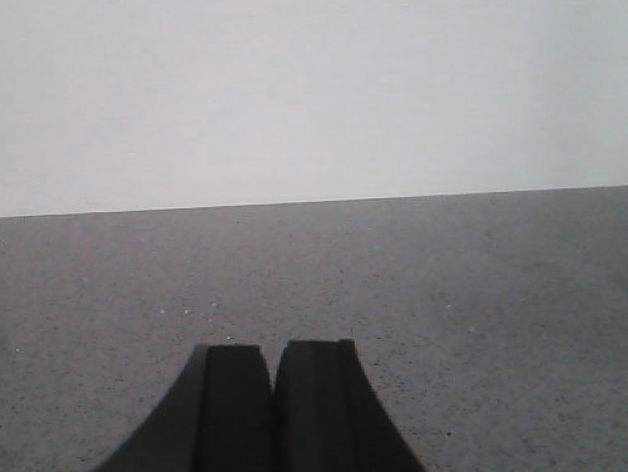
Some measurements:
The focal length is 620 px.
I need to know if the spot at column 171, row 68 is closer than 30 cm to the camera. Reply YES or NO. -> NO
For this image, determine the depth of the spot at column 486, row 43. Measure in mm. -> I'd estimate 659 mm.
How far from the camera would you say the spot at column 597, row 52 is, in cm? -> The spot at column 597, row 52 sits about 67.3 cm away.
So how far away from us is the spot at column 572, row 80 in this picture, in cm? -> It's roughly 68.0 cm from the lens.
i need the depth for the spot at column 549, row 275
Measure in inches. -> About 19.4 in from the camera.
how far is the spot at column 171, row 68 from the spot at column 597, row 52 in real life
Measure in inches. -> It's about 17.6 in.
